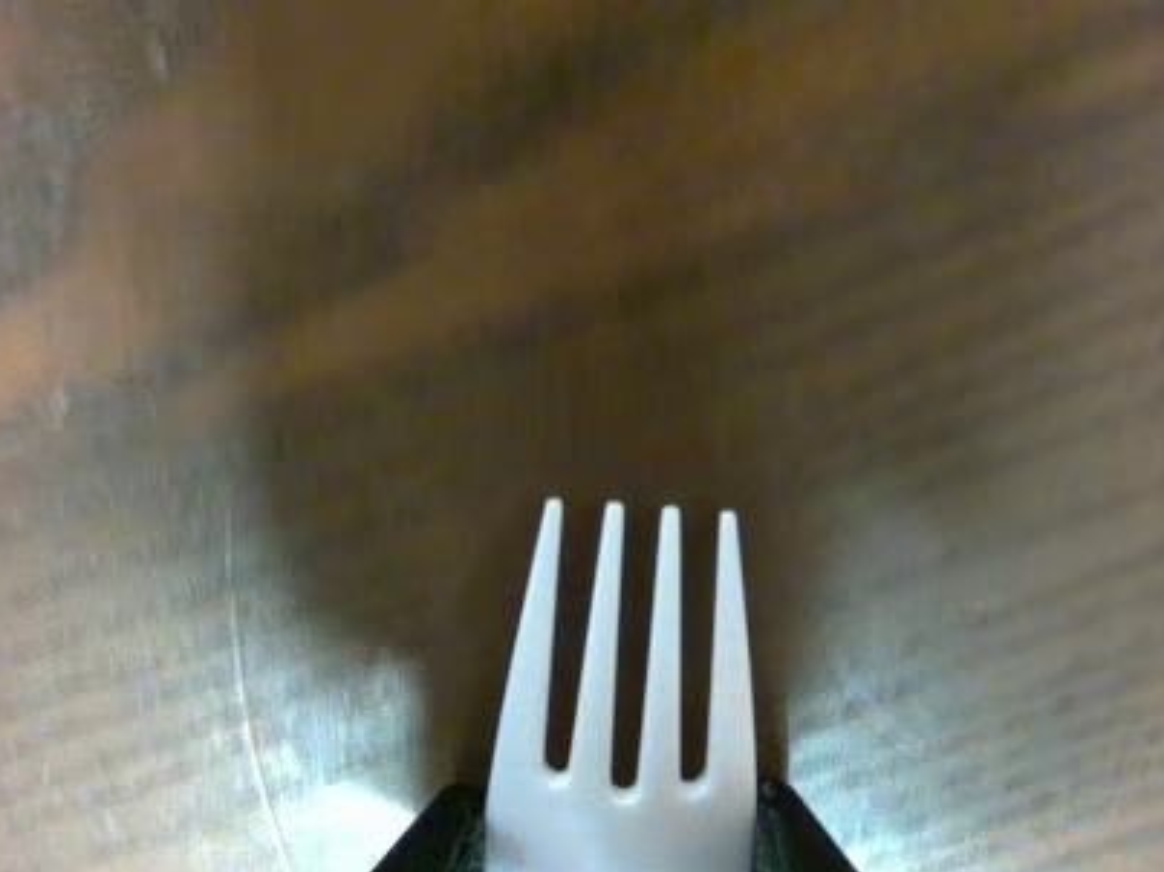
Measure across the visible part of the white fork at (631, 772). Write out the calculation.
Real span ≈ 2.6 cm
Endpoints: (493, 770), (755, 774)
Span in the image = √((755 − 493)² + (774 − 770)²) = 262 px
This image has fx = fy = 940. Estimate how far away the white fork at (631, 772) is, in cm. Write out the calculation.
Distance = focal length × real span ÷ span in the image = 940 × 2.6 ÷ 262 = 9.3 cm
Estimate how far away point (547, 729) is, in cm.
9.2
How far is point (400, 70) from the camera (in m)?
0.072
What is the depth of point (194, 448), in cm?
8.3
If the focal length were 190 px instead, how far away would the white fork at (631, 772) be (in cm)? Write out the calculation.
Distance = focal length × real span ÷ span in the image = 190 × 2.6 ÷ 262 = 1.9 cm
